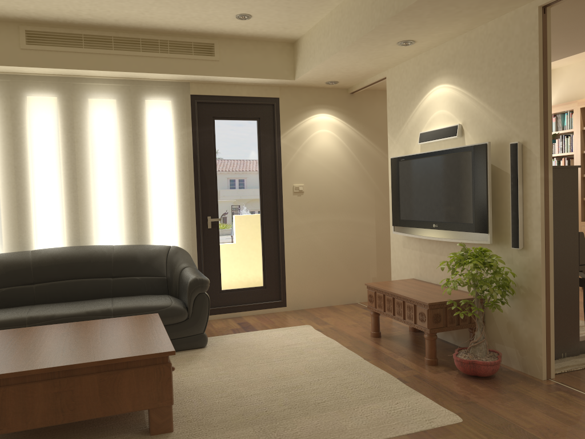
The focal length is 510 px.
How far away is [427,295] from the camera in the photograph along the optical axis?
4.12 m

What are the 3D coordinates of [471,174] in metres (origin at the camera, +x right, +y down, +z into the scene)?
(1.39, -0.35, 3.93)

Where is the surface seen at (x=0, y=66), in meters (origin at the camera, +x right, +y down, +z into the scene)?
(-2.63, -1.39, 4.57)

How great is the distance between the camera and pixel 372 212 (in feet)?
20.5

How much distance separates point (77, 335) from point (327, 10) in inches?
134

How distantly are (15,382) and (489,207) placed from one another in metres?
3.26

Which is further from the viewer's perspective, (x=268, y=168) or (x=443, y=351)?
(x=268, y=168)

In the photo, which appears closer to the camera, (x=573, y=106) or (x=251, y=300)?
(x=251, y=300)

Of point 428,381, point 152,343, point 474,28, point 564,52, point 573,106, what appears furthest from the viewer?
point 573,106

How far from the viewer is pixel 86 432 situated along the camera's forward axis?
296 cm

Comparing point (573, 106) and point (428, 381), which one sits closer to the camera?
point (428, 381)

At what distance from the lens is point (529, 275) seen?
11.8 feet

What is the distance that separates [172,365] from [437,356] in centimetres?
214

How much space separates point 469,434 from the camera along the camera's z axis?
2779mm

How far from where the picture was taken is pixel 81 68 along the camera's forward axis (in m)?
4.80

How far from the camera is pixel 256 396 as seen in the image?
3392 mm

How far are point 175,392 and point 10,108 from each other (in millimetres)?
3244

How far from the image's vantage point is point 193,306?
4.50m

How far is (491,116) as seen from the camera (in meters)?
3.86

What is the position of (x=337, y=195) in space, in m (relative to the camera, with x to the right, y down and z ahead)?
(0.54, -0.29, 6.09)

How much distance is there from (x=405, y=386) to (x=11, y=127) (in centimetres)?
425

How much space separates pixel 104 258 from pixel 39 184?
3.27 ft

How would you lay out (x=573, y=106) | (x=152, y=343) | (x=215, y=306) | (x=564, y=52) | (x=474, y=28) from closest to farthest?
(x=152, y=343) → (x=474, y=28) → (x=564, y=52) → (x=215, y=306) → (x=573, y=106)
